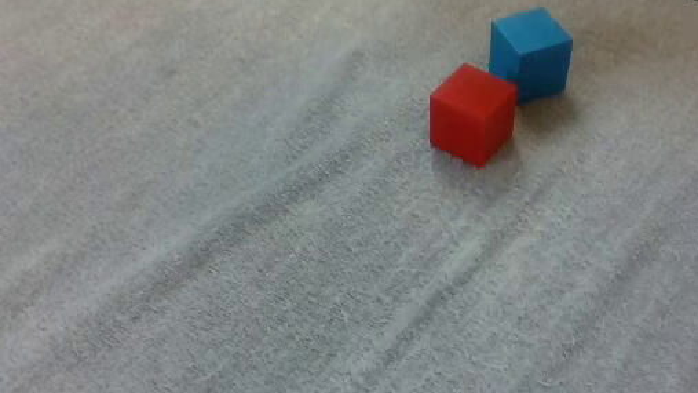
[request] Along the viewing direction, how far away is the red cube @ (x=472, y=104)? I need it in inches.
[reply] 19.7
[request] I want to know how far the blue cube @ (x=530, y=48) is from the camera. I need it in inches.
[reply] 20.9
[request] Is the red cube @ (x=472, y=104) small enough across to fit a 4 inches opening?
[reply] Yes
